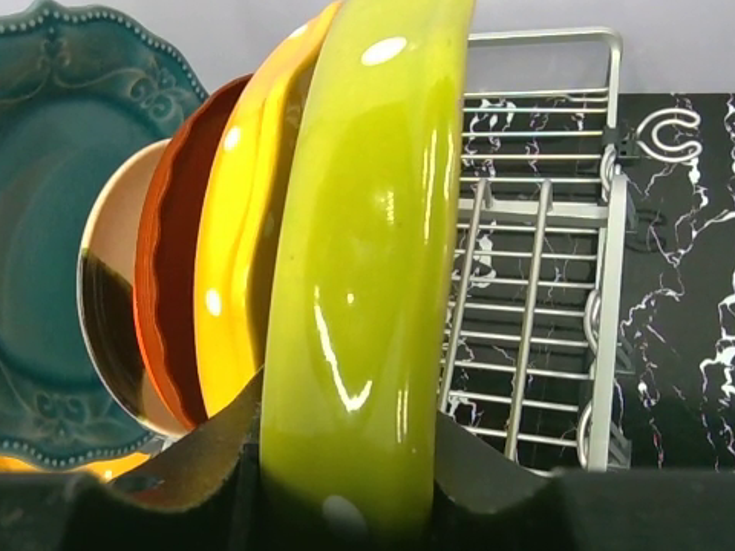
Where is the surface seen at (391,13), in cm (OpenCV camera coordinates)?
(0.4, -4.0, 9.3)

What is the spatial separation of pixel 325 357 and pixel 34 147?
0.21 m

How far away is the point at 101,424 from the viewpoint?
265 millimetres

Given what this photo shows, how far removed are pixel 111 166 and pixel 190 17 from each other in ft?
1.34

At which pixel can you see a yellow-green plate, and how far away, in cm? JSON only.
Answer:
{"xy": [371, 227], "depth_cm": 7.9}

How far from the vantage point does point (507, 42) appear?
527 millimetres

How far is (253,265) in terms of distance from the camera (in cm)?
14.7

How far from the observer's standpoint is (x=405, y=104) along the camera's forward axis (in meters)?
0.08

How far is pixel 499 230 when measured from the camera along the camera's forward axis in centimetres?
53.9

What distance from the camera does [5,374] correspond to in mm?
223

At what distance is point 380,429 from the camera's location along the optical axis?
2.99 inches

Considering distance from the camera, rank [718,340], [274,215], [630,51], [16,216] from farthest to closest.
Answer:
[630,51]
[718,340]
[16,216]
[274,215]

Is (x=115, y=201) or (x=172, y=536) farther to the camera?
(x=115, y=201)

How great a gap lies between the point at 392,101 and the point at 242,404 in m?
0.06

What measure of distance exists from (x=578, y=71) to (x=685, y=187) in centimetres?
13.7

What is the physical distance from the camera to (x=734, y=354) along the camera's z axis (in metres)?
0.44

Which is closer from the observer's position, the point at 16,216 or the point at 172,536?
the point at 172,536

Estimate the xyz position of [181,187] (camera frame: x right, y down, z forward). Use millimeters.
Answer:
(-60, -29, 193)
